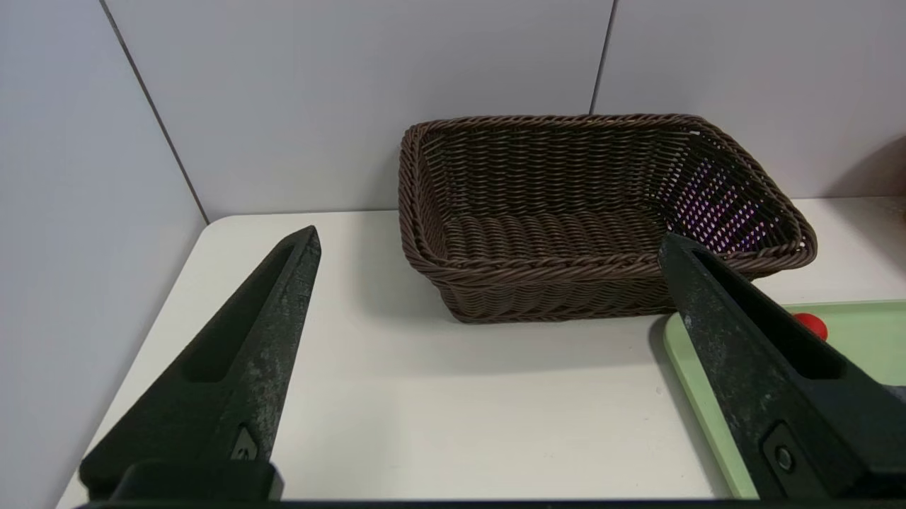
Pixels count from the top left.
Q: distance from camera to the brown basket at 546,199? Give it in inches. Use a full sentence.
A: Measured from the camera, the brown basket at 546,199 is 18.6 inches away.
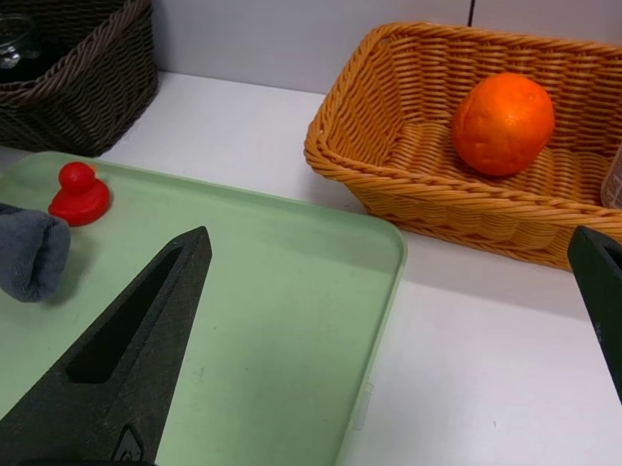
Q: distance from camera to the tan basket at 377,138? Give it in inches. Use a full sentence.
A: Measured from the camera, the tan basket at 377,138 is 15.7 inches away.
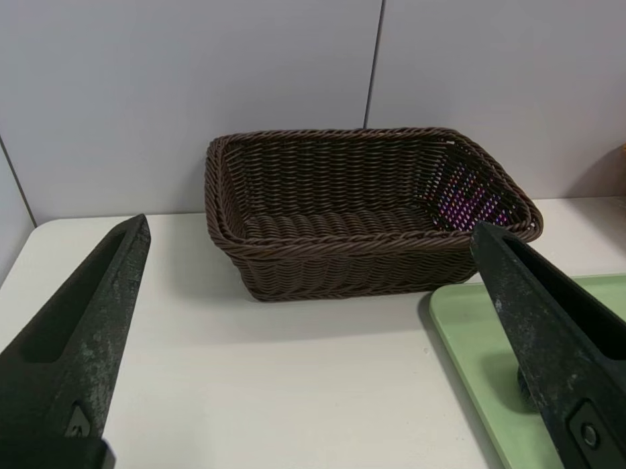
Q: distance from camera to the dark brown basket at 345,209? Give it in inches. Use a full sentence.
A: Measured from the camera, the dark brown basket at 345,209 is 21.1 inches away.
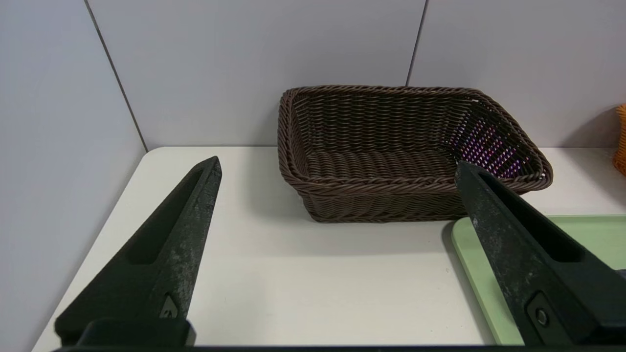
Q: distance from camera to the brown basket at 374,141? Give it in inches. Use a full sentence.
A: Measured from the camera, the brown basket at 374,141 is 19.2 inches away.
